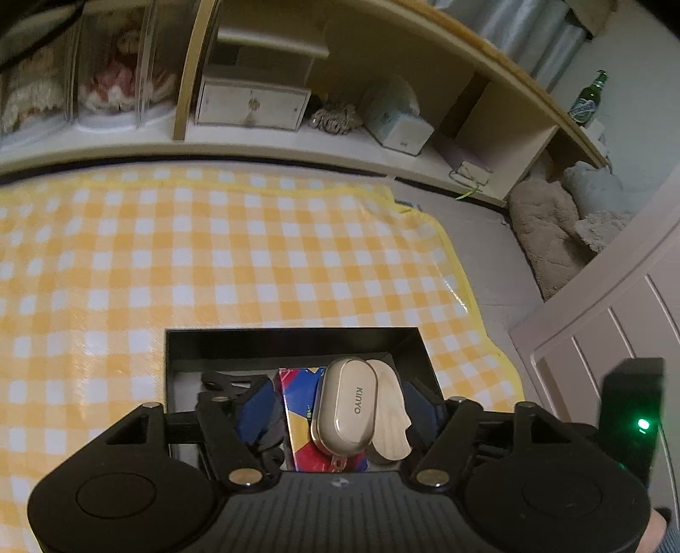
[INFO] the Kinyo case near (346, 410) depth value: 207 mm.
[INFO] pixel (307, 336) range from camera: 230 mm.
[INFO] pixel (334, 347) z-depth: 258 mm.
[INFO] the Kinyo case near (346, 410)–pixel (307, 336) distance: 61 mm.
